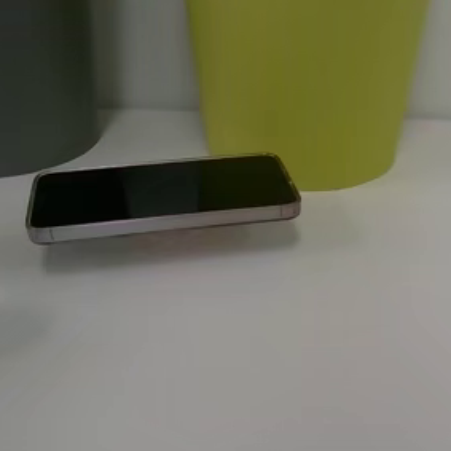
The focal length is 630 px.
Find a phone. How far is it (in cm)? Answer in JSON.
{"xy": [263, 185], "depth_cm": 39.6}
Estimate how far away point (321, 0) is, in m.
0.388
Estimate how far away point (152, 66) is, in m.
0.602
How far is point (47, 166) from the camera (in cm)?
51.2
